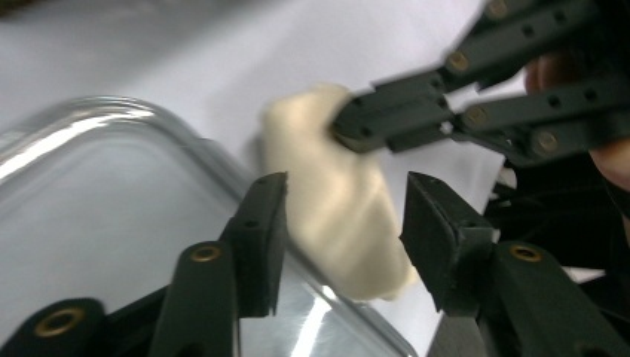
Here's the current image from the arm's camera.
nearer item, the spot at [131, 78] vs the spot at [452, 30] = The spot at [131, 78]
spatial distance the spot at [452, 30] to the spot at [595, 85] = 19.0 cm
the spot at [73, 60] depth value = 10.8 cm
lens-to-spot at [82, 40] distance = 11.1 cm
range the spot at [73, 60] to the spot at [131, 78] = 1.7 cm
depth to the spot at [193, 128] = 12.7 cm
